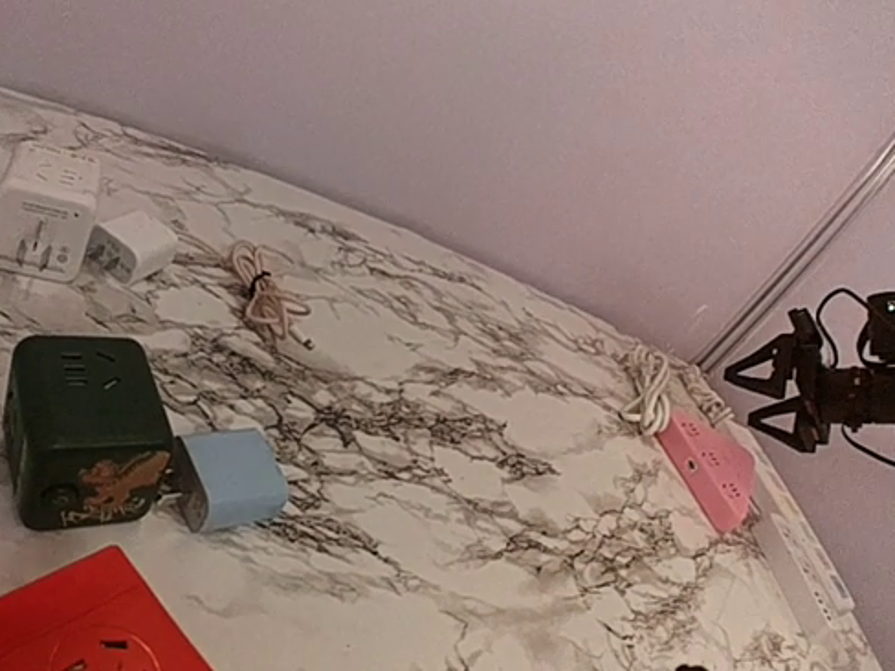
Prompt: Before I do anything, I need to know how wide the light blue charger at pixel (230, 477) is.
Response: ~1.8 inches

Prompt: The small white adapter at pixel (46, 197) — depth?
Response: ~10.8 inches

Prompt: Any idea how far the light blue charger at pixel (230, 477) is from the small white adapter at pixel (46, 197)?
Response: ~6.9 inches

